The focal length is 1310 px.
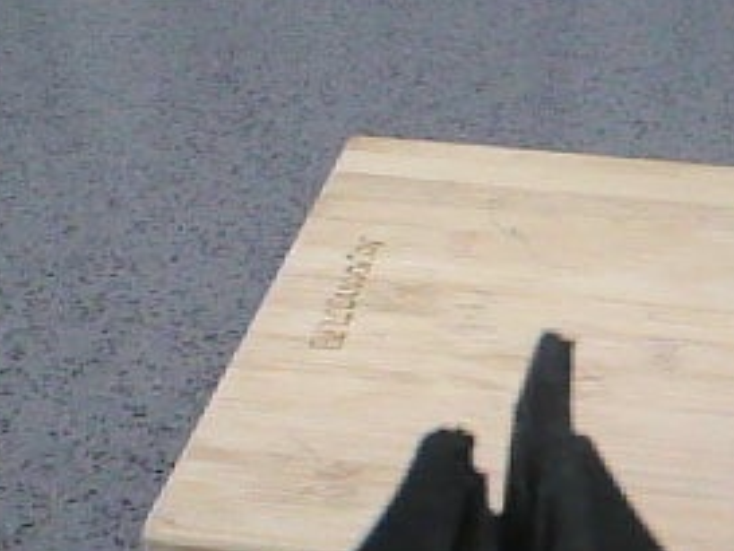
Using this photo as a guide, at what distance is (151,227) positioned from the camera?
508mm

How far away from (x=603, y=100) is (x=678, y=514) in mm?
311

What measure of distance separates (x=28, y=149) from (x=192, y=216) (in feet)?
0.31

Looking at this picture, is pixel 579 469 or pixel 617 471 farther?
pixel 617 471

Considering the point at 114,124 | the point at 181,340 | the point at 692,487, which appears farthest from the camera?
the point at 114,124

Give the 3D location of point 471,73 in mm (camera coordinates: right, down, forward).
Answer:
(51, -99, 639)

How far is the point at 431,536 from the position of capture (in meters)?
0.10

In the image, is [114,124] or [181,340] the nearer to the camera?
[181,340]

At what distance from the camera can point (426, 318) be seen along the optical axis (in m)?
0.42

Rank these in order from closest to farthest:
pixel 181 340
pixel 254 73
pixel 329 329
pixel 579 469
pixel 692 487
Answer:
pixel 579 469 < pixel 692 487 < pixel 329 329 < pixel 181 340 < pixel 254 73

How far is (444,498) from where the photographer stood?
10.7cm

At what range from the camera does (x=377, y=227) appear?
47.1 centimetres

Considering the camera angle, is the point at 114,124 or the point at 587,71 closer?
the point at 114,124

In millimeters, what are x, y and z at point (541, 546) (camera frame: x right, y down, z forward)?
(14, 21, 103)

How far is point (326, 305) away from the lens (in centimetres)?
42.6

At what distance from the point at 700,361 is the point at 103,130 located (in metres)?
0.30

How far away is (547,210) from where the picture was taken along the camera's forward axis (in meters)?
0.48

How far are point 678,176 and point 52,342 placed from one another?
238 millimetres

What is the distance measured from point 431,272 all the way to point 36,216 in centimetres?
16.3

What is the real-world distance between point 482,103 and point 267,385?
0.26 metres

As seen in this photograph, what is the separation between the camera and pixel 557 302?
16.74 inches

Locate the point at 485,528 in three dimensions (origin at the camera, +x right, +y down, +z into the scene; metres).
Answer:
(0.011, 0.023, 0.118)

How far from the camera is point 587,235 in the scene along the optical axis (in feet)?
1.52
